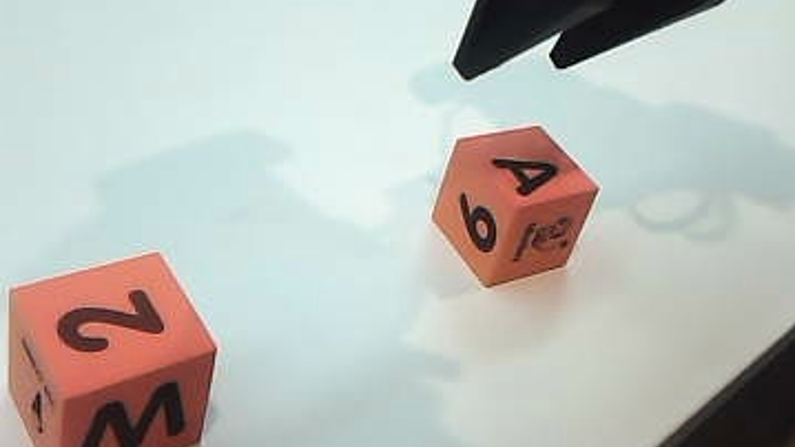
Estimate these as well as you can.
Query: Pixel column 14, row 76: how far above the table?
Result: About 0.0 centimetres.
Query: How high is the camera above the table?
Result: About 31.9 centimetres.
